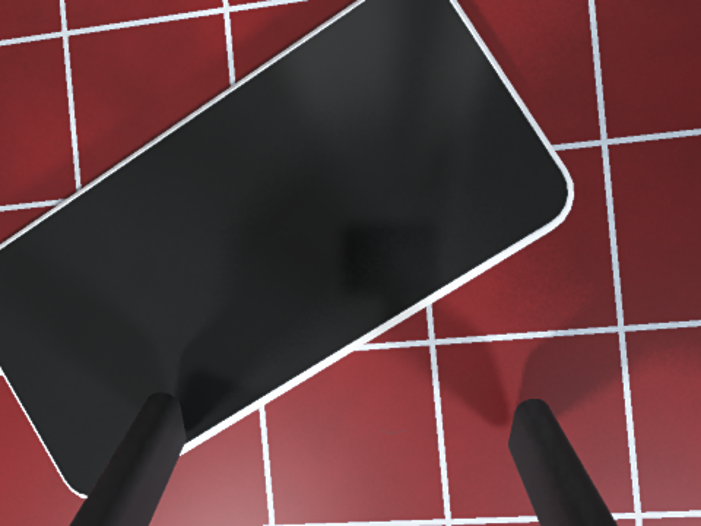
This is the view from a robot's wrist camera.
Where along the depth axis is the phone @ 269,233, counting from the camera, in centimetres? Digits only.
11.3

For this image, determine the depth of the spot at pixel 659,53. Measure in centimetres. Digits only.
11.3

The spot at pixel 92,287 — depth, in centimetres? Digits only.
11.7

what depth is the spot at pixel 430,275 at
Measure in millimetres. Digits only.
110

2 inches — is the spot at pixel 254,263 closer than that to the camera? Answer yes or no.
No

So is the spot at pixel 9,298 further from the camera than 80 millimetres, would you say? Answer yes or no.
Yes

